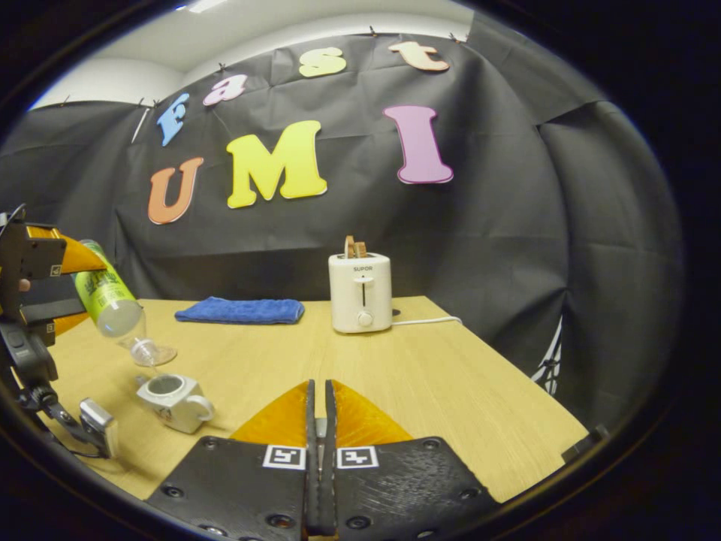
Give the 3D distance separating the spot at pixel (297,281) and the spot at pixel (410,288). 338mm
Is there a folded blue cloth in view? yes
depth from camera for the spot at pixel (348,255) 535mm
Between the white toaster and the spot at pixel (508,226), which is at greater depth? the spot at pixel (508,226)
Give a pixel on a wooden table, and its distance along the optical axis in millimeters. (441,391), 252mm
